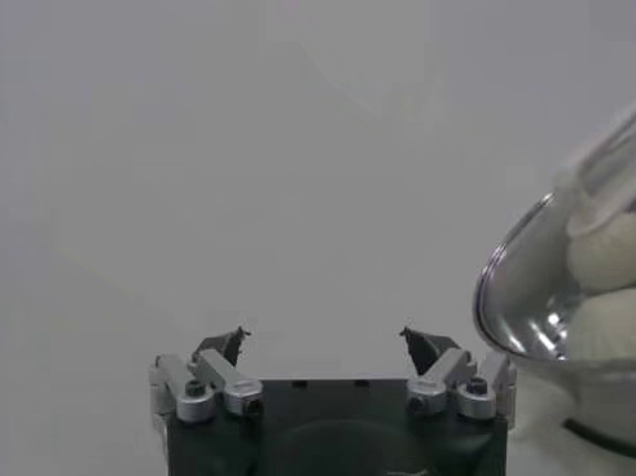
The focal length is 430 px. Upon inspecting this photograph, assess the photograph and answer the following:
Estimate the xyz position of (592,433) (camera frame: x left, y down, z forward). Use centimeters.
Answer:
(-17.3, 12.4, 27.3)

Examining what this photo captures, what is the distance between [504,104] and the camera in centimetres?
58.4

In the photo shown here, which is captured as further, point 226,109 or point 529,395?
point 226,109

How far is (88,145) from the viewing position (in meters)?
0.570

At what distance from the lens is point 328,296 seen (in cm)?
60.8

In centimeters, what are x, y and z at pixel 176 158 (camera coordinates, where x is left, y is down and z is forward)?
(19.4, -10.9, 57.6)

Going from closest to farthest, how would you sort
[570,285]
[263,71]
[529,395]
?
1. [529,395]
2. [570,285]
3. [263,71]

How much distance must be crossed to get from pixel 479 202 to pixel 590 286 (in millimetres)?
235

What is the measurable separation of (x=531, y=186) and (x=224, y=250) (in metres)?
0.435

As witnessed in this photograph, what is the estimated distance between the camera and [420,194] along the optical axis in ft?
1.949

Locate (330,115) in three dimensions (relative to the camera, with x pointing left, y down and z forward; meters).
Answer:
(-0.017, -0.165, 0.577)

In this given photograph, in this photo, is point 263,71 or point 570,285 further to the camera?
point 263,71

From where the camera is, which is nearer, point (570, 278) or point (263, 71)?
point (570, 278)

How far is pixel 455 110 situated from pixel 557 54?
0.507ft

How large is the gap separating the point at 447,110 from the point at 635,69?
0.260 m

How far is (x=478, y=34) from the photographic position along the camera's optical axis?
0.573 meters

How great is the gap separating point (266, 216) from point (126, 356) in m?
0.291

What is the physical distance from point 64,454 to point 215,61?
62.3cm

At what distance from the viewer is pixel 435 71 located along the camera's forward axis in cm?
57.6

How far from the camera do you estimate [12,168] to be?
0.570 m

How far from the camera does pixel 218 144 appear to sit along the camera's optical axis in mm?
576

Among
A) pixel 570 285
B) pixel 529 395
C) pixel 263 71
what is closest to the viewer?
pixel 529 395

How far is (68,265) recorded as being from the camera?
589mm
